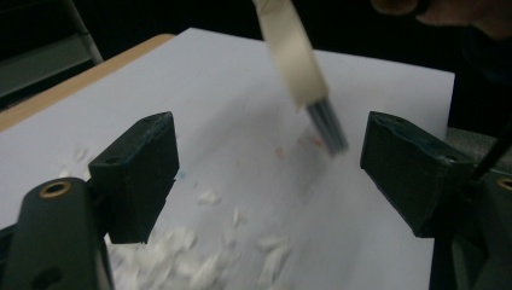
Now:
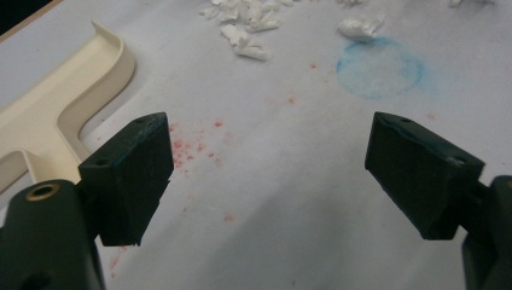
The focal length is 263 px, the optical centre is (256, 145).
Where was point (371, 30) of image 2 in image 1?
out of view
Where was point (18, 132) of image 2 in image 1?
out of view
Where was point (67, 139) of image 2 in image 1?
out of view
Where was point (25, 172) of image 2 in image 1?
out of view
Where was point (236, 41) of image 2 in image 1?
out of view
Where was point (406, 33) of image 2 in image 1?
out of view
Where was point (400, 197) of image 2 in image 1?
on the gripper
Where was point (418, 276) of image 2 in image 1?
out of view
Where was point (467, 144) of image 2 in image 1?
out of view
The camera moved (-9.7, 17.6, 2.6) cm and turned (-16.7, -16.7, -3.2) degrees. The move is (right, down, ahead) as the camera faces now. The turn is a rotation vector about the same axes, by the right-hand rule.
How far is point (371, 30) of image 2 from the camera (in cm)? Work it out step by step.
In image 1: out of view, so can't triangulate
Depth: about 16.7 cm
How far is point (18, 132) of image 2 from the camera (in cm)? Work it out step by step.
In image 1: out of view, so can't triangulate
Depth: about 20.7 cm
